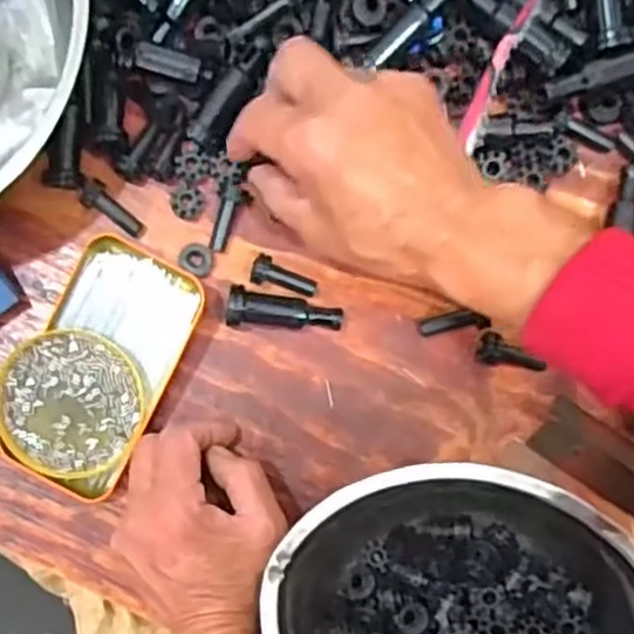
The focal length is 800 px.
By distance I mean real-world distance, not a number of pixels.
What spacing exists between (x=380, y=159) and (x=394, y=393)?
0.517 feet

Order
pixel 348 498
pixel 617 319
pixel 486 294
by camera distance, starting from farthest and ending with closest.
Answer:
pixel 348 498 > pixel 486 294 > pixel 617 319

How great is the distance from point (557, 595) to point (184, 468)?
220 millimetres

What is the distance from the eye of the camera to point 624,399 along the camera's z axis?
328 millimetres

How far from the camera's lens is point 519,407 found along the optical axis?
1.572 ft

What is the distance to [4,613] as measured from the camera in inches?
45.75

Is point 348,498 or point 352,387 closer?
point 348,498

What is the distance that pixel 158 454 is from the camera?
42.2cm

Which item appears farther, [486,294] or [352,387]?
[352,387]

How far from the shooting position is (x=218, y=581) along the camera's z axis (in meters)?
0.404

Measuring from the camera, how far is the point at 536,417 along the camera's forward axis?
47.8 cm

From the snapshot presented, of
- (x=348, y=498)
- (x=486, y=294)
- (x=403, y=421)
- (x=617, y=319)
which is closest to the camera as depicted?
(x=617, y=319)

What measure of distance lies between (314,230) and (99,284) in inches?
5.46

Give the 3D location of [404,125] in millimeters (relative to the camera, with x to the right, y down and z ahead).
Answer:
(37, -82, 380)

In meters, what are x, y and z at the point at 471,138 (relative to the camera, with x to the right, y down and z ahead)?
(0.081, -0.093, 0.469)

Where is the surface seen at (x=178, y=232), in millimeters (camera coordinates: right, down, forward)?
(-84, -48, 481)

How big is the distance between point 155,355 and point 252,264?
80 mm

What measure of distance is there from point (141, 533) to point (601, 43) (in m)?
0.362

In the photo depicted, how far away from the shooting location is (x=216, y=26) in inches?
19.28

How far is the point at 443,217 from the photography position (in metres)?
0.363

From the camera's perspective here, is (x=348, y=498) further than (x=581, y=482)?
No

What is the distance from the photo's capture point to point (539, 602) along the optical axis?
44.4 centimetres

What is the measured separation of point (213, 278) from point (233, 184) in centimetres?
5.4
